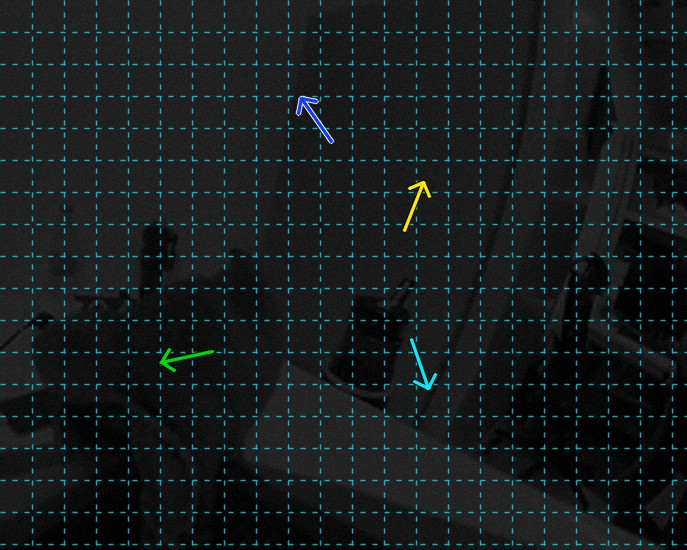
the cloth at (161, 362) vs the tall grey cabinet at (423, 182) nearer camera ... The cloth
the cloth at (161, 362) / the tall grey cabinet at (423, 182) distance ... 62.9 centimetres
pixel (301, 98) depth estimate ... 83.0 centimetres
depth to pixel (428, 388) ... 65.8 centimetres
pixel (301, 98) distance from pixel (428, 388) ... 64.3 centimetres
